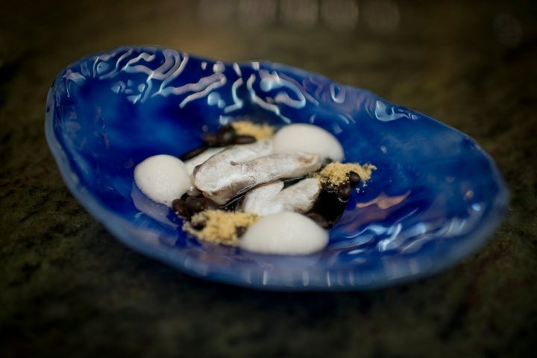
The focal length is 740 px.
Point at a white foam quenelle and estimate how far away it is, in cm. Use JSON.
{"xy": [285, 235], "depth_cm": 34.5}
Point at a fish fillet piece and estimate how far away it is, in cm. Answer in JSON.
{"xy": [249, 169], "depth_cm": 40.1}
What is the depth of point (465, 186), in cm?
36.0
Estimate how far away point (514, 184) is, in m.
0.438
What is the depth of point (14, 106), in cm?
50.4
